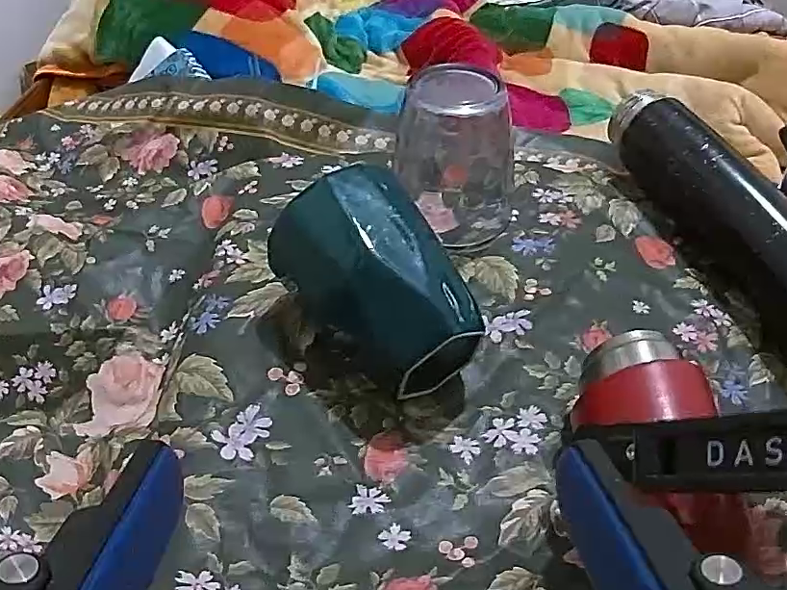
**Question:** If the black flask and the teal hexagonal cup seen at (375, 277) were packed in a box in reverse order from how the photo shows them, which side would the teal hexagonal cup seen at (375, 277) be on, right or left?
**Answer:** Right.

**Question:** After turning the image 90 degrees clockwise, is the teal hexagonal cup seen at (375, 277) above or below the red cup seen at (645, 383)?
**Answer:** Above.

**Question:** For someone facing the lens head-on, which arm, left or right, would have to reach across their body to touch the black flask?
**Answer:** Right.

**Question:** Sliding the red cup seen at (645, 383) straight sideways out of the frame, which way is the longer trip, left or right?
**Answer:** Left.

